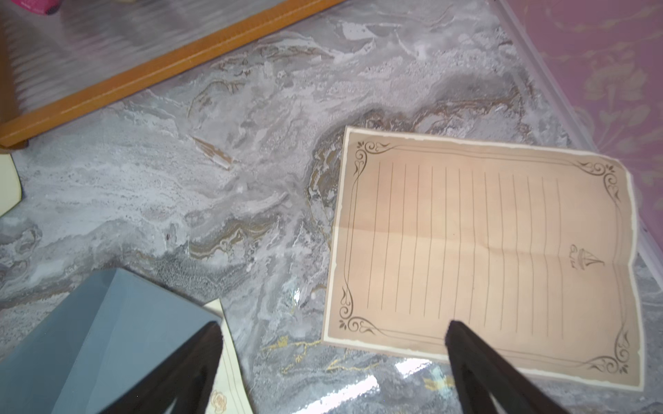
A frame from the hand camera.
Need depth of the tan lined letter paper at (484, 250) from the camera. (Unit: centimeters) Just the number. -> 20.5
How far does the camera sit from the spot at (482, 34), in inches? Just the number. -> 9.4
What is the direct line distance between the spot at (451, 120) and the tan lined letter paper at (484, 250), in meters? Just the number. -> 0.117
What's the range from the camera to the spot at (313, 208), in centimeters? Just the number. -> 21.8
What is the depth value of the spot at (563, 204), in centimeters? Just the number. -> 20.8
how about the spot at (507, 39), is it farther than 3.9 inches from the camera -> yes
